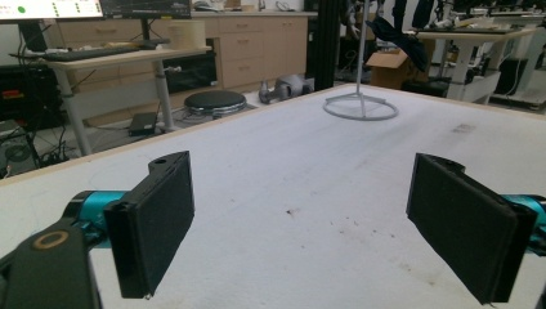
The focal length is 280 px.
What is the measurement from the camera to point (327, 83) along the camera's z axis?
1.669m

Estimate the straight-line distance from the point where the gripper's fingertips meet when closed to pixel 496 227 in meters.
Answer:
0.066

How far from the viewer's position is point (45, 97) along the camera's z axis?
6.735ft

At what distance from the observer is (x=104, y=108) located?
67.56 inches

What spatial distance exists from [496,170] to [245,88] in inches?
118.45

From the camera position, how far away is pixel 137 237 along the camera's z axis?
65mm

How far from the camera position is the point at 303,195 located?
0.923ft

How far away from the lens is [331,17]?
5.045 feet

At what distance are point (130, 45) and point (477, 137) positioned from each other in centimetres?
167.2

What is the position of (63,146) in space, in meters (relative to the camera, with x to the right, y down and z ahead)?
(-1.320, -0.052, 1.748)

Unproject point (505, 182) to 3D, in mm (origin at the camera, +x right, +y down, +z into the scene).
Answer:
(251, 30, 299)

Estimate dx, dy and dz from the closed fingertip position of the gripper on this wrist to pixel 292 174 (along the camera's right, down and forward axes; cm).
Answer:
(1.3, 1.5, 20.4)

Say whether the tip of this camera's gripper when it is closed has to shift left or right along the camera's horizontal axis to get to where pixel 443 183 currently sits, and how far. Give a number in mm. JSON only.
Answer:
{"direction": "right", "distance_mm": 41}

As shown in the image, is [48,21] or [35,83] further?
[35,83]

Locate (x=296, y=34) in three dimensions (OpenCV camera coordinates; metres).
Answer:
(0.287, -1.459, 3.382)

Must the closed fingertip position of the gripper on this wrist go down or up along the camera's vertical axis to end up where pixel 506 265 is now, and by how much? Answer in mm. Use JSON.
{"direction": "down", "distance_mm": 18}

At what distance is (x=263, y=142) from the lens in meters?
0.400

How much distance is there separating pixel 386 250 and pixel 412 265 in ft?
0.066

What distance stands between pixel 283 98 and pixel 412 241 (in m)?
2.480

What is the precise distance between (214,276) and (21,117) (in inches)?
102.11

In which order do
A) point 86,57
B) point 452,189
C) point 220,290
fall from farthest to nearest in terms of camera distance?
1. point 86,57
2. point 220,290
3. point 452,189

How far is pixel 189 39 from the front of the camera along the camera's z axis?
5.098ft

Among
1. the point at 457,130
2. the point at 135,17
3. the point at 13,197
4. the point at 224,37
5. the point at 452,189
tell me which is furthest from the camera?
the point at 224,37

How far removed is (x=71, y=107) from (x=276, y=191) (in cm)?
165.6

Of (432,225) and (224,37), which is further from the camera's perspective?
(224,37)

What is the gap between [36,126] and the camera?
6.837 feet

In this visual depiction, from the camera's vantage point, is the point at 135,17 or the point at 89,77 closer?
the point at 135,17
